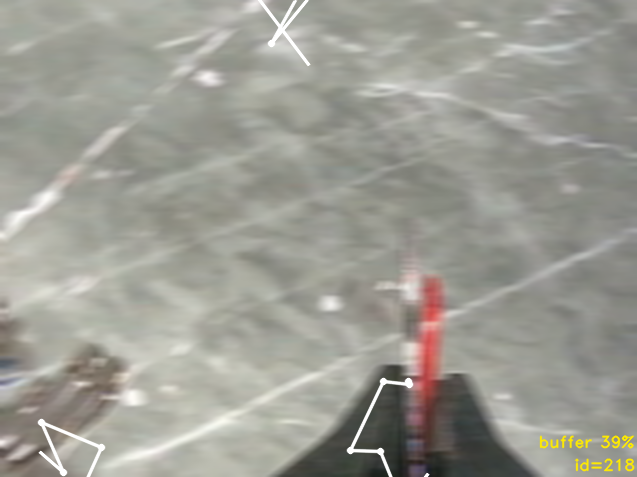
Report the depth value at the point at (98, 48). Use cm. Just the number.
37.6
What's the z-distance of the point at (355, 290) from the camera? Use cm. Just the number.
39.6
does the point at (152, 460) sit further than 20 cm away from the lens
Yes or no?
yes
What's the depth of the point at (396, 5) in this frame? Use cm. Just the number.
39.4
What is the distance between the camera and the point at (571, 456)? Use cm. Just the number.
41.7
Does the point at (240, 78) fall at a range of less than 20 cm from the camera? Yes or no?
no
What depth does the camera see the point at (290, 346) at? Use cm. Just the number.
39.3
